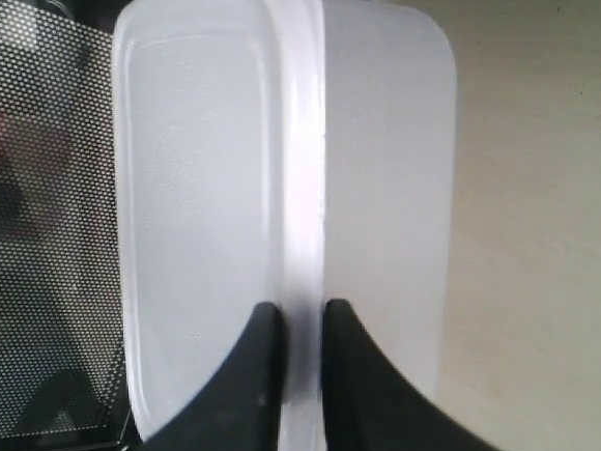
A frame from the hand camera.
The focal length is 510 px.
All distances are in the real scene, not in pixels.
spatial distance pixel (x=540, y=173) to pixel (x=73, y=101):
219 mm.
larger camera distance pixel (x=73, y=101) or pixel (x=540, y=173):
Pixel (x=73, y=101).
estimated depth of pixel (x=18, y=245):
258 mm.
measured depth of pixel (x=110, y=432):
314 mm.
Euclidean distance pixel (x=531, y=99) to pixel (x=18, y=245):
251 mm.
